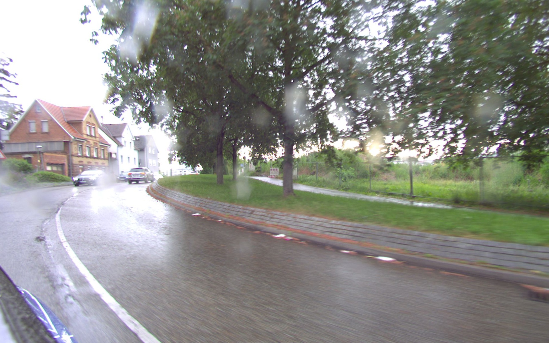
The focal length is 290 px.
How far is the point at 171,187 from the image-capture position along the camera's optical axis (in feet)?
51.3

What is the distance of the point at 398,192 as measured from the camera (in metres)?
16.6

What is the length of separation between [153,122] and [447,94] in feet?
51.2

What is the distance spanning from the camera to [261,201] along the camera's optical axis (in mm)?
9202

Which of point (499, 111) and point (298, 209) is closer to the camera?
point (298, 209)

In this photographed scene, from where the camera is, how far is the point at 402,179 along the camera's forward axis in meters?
22.0

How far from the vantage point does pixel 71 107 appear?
40652 millimetres

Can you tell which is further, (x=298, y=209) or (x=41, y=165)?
(x=41, y=165)

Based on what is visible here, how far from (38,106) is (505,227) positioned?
153 ft

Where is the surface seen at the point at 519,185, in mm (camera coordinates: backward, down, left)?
(-18440, 951, -16135)

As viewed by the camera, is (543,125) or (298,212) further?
(543,125)

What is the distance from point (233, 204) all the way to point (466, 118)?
8.63 meters

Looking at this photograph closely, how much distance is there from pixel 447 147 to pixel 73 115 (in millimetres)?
45248

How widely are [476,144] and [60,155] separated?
3998cm

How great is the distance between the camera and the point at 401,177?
2249cm

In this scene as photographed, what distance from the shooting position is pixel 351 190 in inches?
774

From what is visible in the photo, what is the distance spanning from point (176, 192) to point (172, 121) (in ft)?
29.8

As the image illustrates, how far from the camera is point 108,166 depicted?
45.2 meters

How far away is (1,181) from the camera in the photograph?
18107 millimetres

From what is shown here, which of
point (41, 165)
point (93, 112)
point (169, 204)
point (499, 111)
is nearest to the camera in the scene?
point (499, 111)

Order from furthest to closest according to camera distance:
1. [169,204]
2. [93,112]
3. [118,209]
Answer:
[93,112], [169,204], [118,209]

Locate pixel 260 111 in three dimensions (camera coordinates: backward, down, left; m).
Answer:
(-13.89, -2.81, 0.47)

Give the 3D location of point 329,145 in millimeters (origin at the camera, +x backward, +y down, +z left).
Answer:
(-12870, -1110, -2678)
